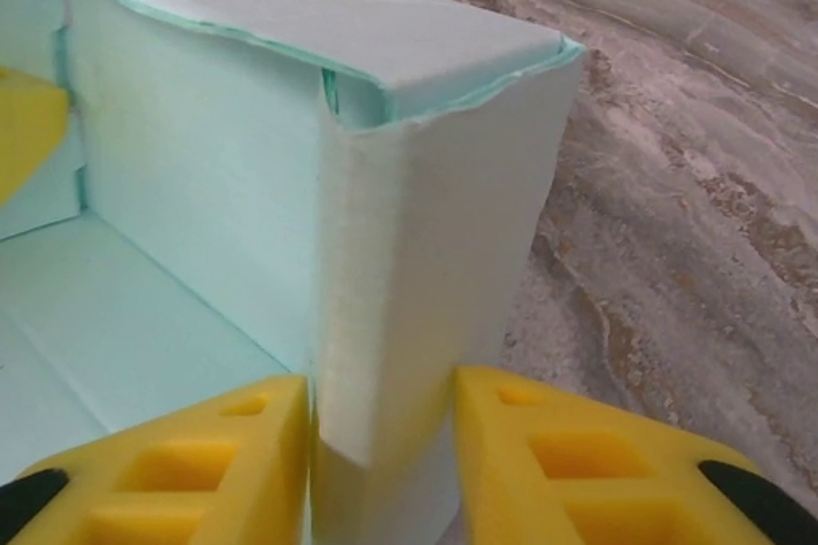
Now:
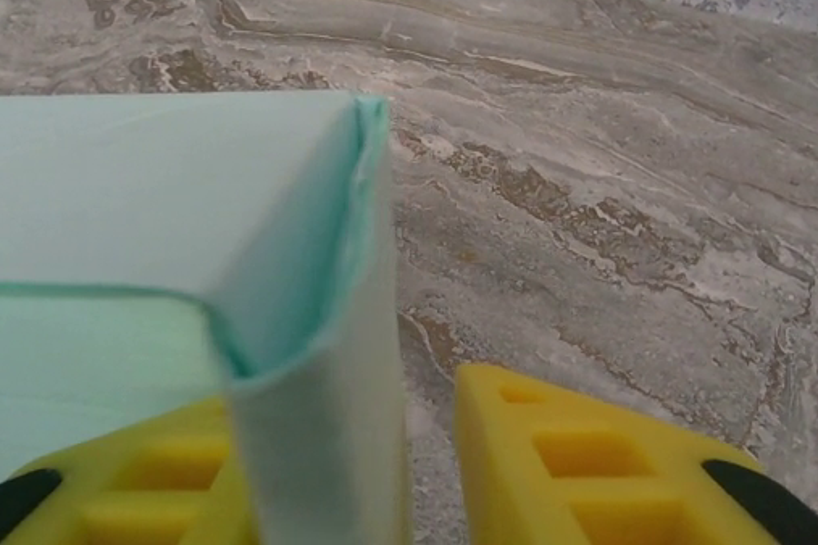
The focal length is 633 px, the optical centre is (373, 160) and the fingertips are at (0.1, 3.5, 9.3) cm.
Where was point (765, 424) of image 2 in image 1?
out of view
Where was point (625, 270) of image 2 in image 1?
out of view
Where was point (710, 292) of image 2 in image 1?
out of view
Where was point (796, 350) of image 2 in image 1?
out of view
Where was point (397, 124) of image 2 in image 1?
[665, 129]
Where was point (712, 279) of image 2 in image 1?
out of view
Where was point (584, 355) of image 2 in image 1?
[770, 431]
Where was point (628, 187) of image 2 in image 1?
out of view
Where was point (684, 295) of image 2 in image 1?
out of view
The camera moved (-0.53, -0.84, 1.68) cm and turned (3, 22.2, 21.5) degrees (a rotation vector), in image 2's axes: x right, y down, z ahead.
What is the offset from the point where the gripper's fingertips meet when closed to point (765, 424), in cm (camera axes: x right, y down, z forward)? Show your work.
Same point in image 1: out of view, so can't triangulate
Estimated depth ≈ 22.9 cm
Right of the camera ≈ 14.4 cm
Down from the camera ≈ 9.7 cm
From the fingertips = (right, down, depth) - fingertips = (14.4, 9.7, 22.9) - (0.1, 3.5, 9.3) = (14.3, 6.2, 13.6) cm
Between the fingers? no
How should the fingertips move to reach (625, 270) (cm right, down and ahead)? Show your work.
Same point in image 1: out of view, so can't triangulate
Estimated depth ≈ 27.1 cm
Right of the camera = (x - centre x) · depth / focal length = (625 - 373) · 27.1 / 633 = 10.8 cm
Down from the camera = (y - centre y) · depth / focal length = (270 - 160) · 27.1 / 633 = 4.7 cm
From the fingertips = (right, down, depth) - fingertips = (10.8, 4.7, 27.1) - (0.1, 3.5, 9.3) = (10.7, 1.2, 17.8) cm
Between the fingers? no
